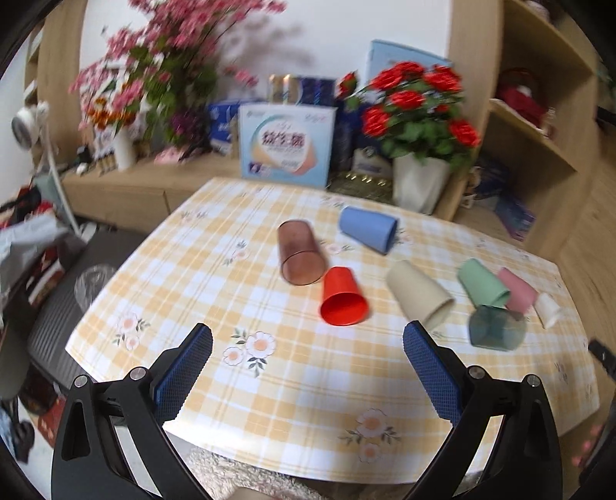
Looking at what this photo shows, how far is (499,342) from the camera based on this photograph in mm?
256

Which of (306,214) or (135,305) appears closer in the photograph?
(135,305)

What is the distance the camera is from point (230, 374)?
0.251 meters

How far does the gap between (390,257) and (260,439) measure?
1.227ft

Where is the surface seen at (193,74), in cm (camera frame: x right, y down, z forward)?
(-43.0, -68.7, 62.1)

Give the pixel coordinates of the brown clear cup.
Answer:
[301, 252]

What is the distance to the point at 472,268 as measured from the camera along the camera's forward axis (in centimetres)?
36.1

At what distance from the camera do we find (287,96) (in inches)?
24.23

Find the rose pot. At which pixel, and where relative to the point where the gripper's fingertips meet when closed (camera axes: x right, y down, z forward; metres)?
(419, 184), offset (0.289, -0.217, 0.408)

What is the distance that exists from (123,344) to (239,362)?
0.181 metres

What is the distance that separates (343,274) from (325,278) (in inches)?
1.01

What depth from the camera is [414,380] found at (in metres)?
0.257

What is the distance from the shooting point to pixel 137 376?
6.1 cm

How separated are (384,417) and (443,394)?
21.1cm

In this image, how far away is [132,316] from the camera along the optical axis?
0.927 feet

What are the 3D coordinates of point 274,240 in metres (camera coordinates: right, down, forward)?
(-0.060, -0.028, 0.443)

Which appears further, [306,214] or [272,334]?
[306,214]

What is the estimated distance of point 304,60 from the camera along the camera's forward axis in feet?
2.136

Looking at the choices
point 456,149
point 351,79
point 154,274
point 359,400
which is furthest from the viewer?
point 351,79
